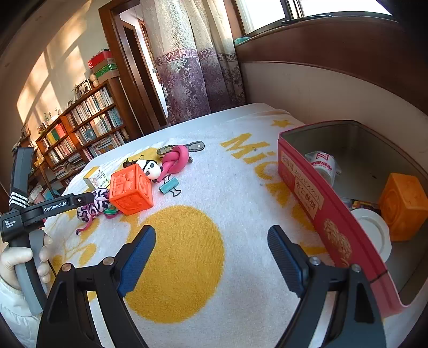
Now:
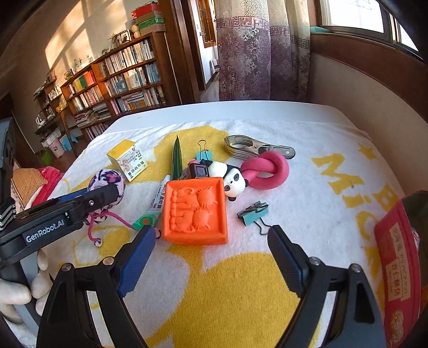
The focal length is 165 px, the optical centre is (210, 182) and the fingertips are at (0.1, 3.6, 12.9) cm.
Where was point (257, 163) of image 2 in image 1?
[168, 156]
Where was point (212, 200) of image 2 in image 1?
[132, 175]
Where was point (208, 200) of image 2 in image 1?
[130, 176]
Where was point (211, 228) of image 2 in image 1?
[131, 188]
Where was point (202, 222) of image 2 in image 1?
[127, 187]
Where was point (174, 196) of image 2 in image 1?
[115, 180]
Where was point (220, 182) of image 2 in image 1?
[136, 166]
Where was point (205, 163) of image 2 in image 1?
[133, 161]
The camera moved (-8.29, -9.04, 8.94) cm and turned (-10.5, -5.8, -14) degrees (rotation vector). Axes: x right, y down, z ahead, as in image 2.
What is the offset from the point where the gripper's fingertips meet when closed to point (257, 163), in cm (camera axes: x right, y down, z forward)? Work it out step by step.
Same point in image 1: (168, 156)
Lens distortion: small
Without the rotation = (168, 156) rotated by (10.5, 5.8, 14) degrees = (195, 117)
Parallax in x = 195 - 257 = -62 px
Pixels from centre = 195 - 210 = -15 px
Depth = (focal length · move right - pixels from centre · move ahead) / parallax = (165 · (-8.29) - (-15) · 8.94) / (-62) = (-1367.85 - (-134.1)) / (-62) = -1233.75 / (-62) = 19.9 cm
Right of the camera ≈ 5.9 cm
Down from the camera ≈ -2.4 cm
From the fingertips = (right, down, depth) - fingertips = (5.9, -2.4, 19.9) - (0.1, 3.6, 12.9) = (5.8, -6.0, 7.0) cm
Is that point where the fingertips would close? no
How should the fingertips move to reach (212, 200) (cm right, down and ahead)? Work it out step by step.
Same point in image 1: (132, 175)
Lens distortion: small
Without the rotation = (132, 175) rotated by (10.5, 5.8, 14) degrees = (157, 129)
Parallax in y = 129 - 200 = -71 px
Pixels from centre = 129 - 182 = -53 px
Depth = (focal length · move down - pixels from centre · move ahead) / parallax = (165 · (-9.04) - (-53) · 8.94) / (-71) = (-1491.6 - (-473.82)) / (-71) = -1017.78 / (-71) = 14.3 cm
Right of the camera = (x - centre x) · depth / focal length = (212 - 210) · 14.3 / 165 = 0.2 cm
Down from the camera = (y - centre y) · depth / focal length = (200 - 182) · 14.3 / 165 = 1.6 cm
From the fingertips = (right, down, depth) - fingertips = (0.2, 1.6, 14.3) - (0.1, 3.6, 12.9) = (0.1, -2.0, 1.4) cm
Is that point where the fingertips would close? no
